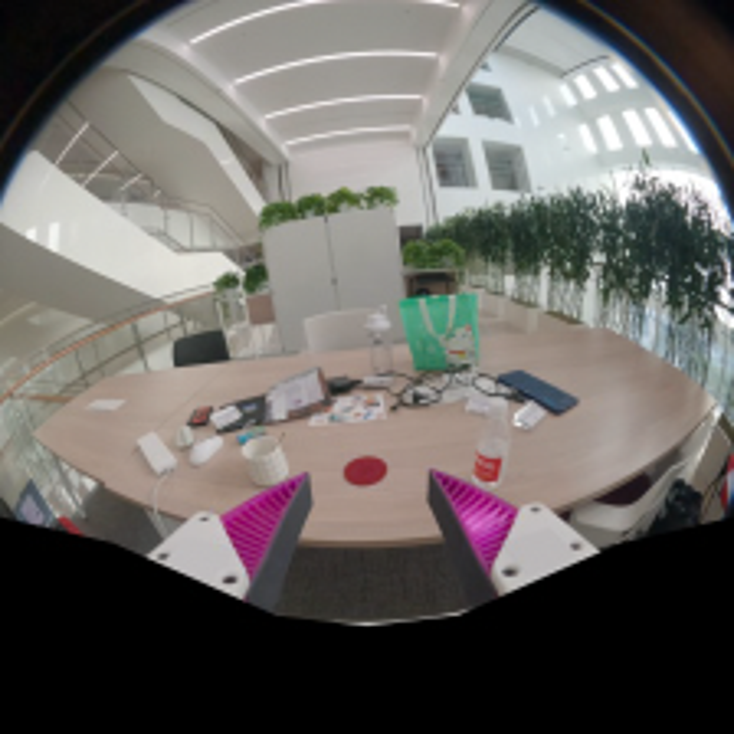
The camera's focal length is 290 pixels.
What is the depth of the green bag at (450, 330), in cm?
96.7
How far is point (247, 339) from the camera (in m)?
4.30
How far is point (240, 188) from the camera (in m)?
4.46
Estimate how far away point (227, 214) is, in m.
5.08
